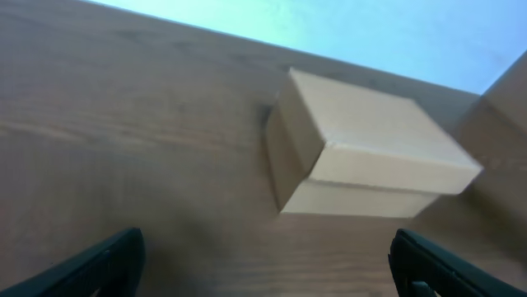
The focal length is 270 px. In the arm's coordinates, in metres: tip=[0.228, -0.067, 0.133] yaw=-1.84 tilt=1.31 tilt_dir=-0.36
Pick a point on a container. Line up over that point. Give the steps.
Container: at (371, 148)
Going straight down, the gripper lands: below the image
Offset right in the image ≈ 0.110 m
Offset up in the image ≈ 0.124 m
Image right, in the arm's axes = (cos(yaw), sin(yaw)) = (cos(-1.84), sin(-1.84)) = (-0.266, -0.964)
Image up, in the arm's axes = (-sin(yaw), cos(yaw)) = (0.964, -0.266)
Move = offset right * image right + offset up * image up = 0.110 * (-0.266, -0.964) + 0.124 * (0.964, -0.266) = (0.090, -0.139) m
New position = tip + move = (0.228, -0.067) + (0.090, -0.139) = (0.318, -0.206) m
Distance to move = sqrt(0.090^2 + (-0.139)^2) = 0.166 m
Lined up before the move (within 0.02 m)? 0.166 >= 0.02, so no
